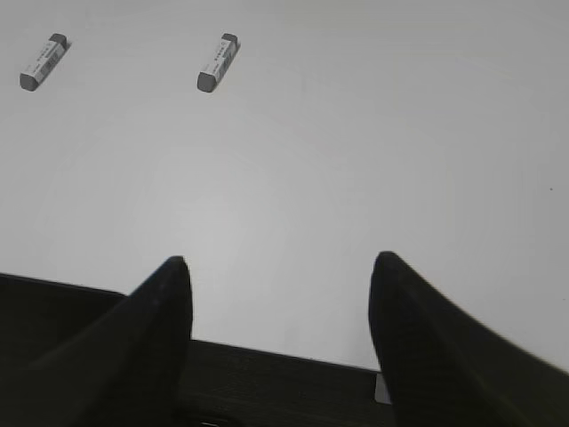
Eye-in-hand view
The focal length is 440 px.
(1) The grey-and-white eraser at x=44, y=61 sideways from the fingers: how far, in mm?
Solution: left 218 millimeters
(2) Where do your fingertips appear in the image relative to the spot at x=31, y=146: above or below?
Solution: below
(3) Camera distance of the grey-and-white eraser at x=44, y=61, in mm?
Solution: 418 millimeters
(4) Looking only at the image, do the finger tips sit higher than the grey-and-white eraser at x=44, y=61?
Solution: no
